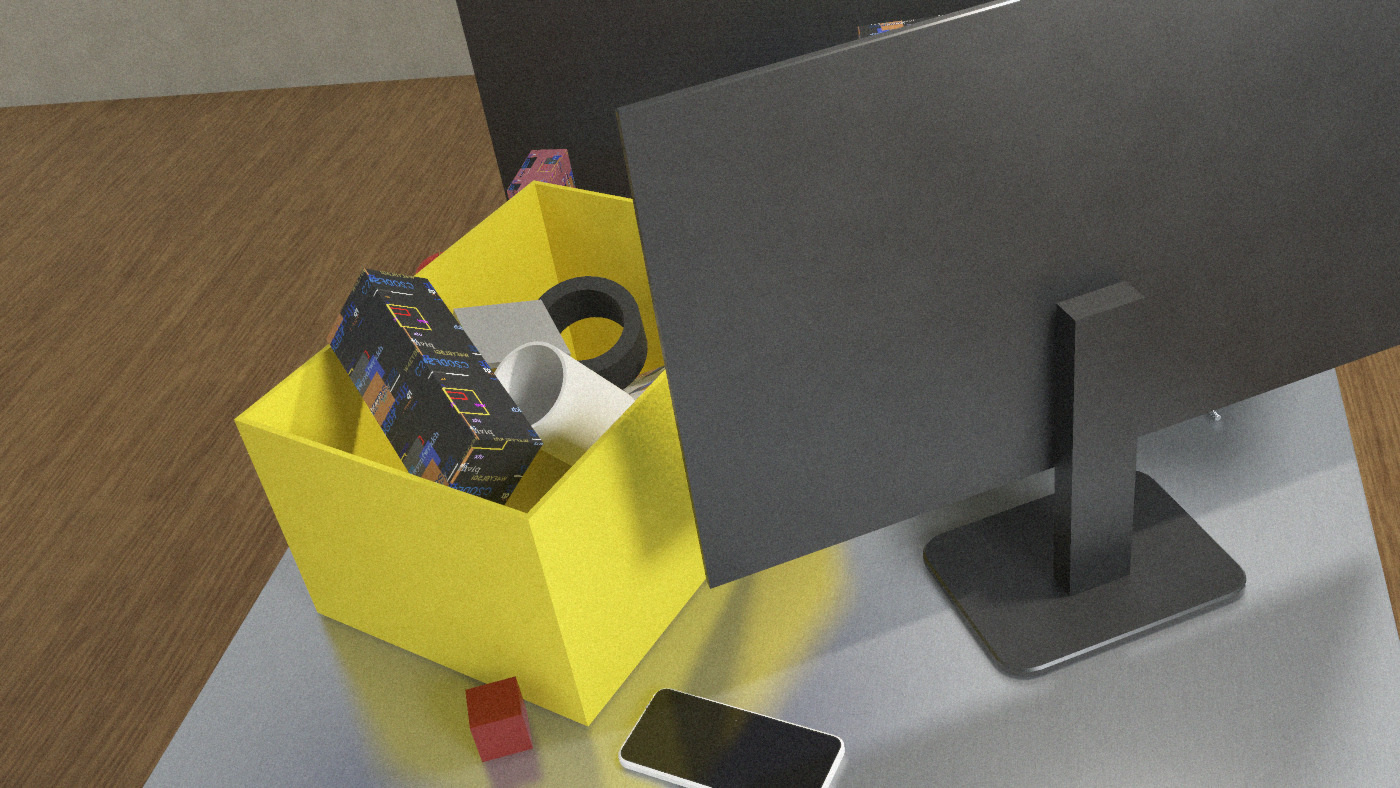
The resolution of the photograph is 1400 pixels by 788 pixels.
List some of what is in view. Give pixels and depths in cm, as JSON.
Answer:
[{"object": "mug", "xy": [574, 406], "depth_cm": 110.7}, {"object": "phone", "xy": [726, 746], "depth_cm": 106.9}]

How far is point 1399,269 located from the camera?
43.19 inches

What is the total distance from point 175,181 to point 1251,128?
381.1cm

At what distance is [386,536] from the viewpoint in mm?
1107

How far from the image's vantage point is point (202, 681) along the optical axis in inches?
100.14

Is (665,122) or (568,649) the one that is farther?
(568,649)

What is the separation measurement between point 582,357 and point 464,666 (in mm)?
427

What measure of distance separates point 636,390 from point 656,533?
17.5 centimetres

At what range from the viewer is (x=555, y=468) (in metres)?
1.37

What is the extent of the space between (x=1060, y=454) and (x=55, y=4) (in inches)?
175.57

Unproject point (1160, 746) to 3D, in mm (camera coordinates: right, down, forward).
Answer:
(333, 255, 1024)

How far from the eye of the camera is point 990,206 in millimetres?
932

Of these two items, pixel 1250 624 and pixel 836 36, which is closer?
pixel 1250 624

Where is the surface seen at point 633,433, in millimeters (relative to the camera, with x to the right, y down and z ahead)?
(-50, 30, 1072)

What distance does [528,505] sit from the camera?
1.33 m

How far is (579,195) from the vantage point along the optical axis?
4.436ft

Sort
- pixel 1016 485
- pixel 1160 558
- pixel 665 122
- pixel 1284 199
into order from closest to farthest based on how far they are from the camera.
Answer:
pixel 665 122 < pixel 1284 199 < pixel 1160 558 < pixel 1016 485

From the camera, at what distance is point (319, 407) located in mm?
1199
